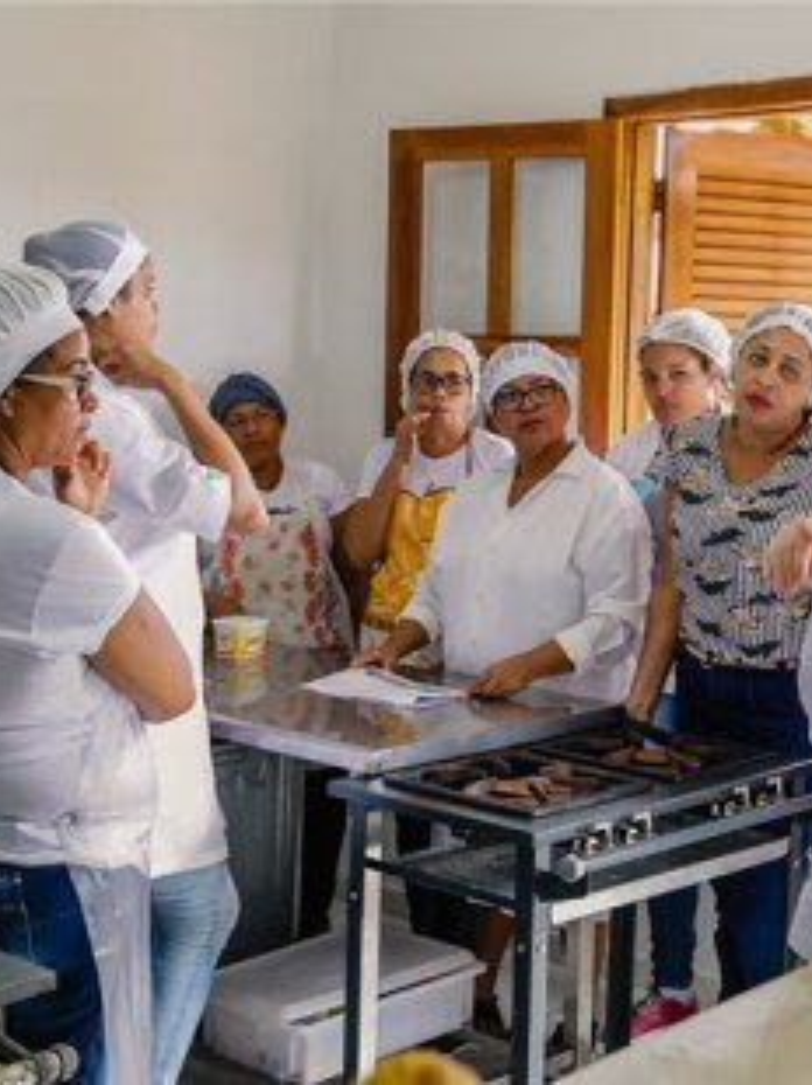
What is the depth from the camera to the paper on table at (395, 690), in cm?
290.4
